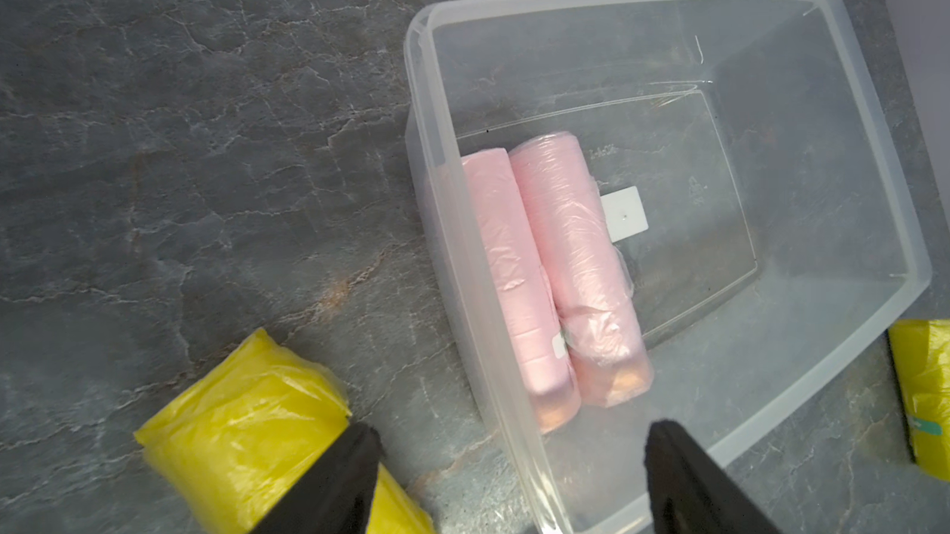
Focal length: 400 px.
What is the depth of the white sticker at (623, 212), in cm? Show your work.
True size: about 3.0 cm
Endpoints: (617, 191), (630, 235)
Size in pixels = sqrt((630 - 617)^2 + (235 - 191)^2) = 46 px
Depth = focal length * true size / size in pixels = 400 * 3.0 / 46 = 26.1 cm
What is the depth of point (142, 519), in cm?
16.0
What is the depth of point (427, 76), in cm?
13.9
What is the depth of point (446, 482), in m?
0.209
